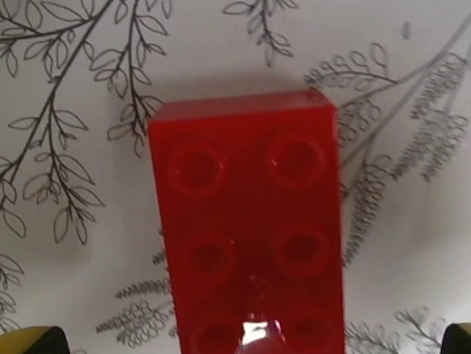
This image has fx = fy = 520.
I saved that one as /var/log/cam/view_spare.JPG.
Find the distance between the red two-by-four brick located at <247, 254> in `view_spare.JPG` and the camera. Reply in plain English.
Depth: 9.1cm.
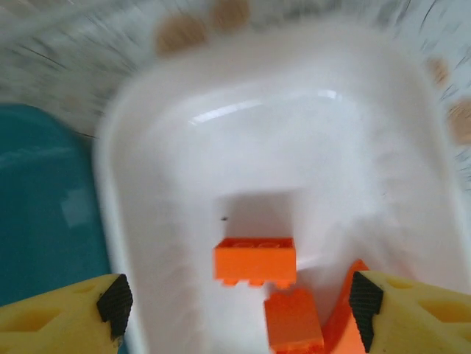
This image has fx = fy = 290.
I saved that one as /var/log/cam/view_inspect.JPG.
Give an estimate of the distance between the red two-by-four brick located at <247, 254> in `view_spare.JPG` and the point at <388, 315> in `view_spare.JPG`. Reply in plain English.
It's about 4.6cm.
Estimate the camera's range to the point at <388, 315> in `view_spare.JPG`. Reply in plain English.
Its depth is about 11.7cm.
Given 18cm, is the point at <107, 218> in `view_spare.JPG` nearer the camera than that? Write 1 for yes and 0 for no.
1
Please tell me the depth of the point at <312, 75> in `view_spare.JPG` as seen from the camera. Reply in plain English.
Roughly 10.1cm.
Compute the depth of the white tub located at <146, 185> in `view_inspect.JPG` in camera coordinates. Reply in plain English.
Roughly 16.5cm from the viewpoint.
